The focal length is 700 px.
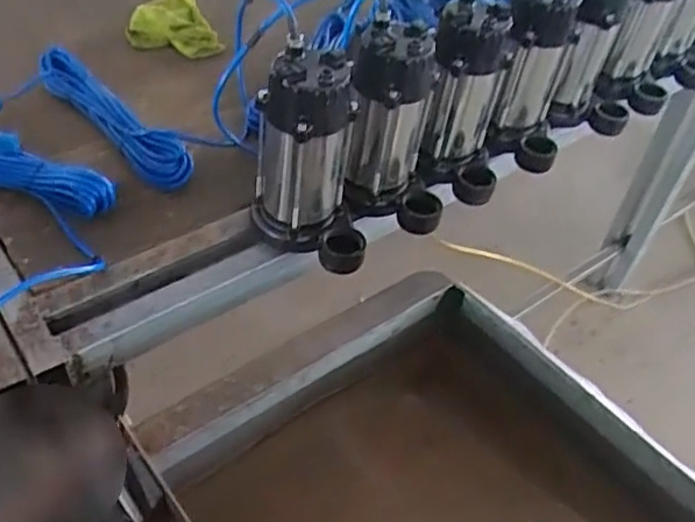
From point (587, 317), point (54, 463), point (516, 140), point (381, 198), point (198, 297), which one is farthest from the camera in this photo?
point (587, 317)

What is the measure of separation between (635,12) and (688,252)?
1.260 m

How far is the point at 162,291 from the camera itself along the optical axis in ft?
2.712

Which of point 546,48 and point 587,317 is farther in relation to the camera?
point 587,317

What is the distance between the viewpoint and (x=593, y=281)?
2.064 m

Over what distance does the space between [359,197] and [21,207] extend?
0.450 metres

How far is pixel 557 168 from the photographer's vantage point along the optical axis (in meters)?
2.589

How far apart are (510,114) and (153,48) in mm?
645

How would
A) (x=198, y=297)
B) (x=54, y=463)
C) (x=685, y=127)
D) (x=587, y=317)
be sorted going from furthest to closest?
1. (x=587, y=317)
2. (x=685, y=127)
3. (x=198, y=297)
4. (x=54, y=463)

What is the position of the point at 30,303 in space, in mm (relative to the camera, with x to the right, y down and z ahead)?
(-363, 49, 781)

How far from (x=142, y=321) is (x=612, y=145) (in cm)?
217.1

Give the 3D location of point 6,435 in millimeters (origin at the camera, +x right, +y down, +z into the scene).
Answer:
(-362, 185, 722)

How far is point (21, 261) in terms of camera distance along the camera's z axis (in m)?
0.838

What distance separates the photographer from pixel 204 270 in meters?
0.859

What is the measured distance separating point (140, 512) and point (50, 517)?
0.733 ft

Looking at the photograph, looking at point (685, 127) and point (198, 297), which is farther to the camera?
point (685, 127)

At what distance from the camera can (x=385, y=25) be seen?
0.851m

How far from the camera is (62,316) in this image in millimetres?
792

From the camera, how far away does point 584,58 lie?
43.04 inches

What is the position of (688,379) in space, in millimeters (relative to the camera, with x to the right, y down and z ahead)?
(881, 306, 1876)

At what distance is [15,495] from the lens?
73.9 centimetres

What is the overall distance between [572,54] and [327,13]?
39.4cm

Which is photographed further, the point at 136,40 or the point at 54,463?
the point at 136,40
